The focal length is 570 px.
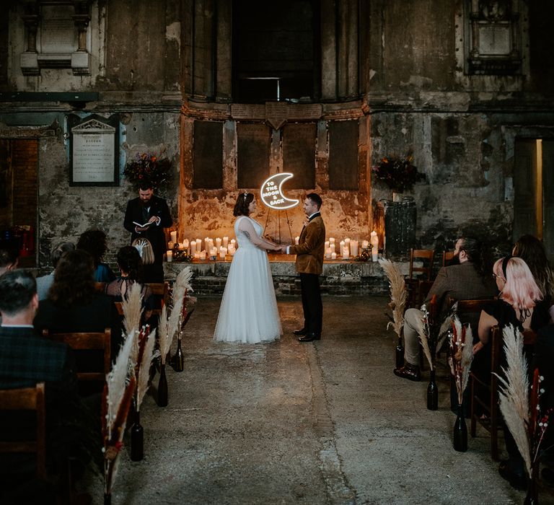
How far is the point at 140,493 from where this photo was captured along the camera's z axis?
3.01 meters

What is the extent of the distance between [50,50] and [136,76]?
66.5 inches

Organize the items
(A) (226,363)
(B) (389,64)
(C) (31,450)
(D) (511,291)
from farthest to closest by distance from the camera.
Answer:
(B) (389,64), (A) (226,363), (D) (511,291), (C) (31,450)

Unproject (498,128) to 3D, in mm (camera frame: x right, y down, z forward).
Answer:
(4180, -2345, 10766)

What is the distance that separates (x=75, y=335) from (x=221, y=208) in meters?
8.65

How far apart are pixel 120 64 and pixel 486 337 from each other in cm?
920

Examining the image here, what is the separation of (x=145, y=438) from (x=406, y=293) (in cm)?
276

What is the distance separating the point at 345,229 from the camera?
37.9 ft

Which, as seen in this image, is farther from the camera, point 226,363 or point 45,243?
point 45,243

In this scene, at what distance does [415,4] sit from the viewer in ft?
35.2

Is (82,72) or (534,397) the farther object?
(82,72)

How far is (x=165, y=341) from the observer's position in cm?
432

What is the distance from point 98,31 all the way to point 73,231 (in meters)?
3.80

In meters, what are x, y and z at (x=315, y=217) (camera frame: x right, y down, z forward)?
(0.44, -0.40, 6.50)

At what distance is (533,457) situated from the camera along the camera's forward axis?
9.07 ft

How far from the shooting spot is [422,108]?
34.8 feet

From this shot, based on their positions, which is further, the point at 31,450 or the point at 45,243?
the point at 45,243

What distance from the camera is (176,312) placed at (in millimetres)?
4578

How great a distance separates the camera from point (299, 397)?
4.56 meters

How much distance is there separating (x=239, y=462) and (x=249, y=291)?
3.09 metres

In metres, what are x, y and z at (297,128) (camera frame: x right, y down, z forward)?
(0.42, -2.55, 11.69)

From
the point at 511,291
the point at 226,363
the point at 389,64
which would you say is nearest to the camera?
the point at 511,291

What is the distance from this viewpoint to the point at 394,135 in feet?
35.1
